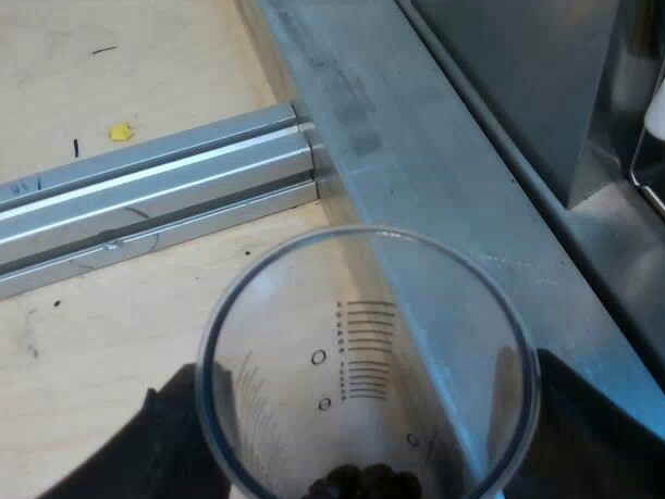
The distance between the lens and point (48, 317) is 24.8 cm.
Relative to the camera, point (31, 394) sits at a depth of 23.0 cm.
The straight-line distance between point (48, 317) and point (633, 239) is 20.2 cm.
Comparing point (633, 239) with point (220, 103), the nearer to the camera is point (633, 239).
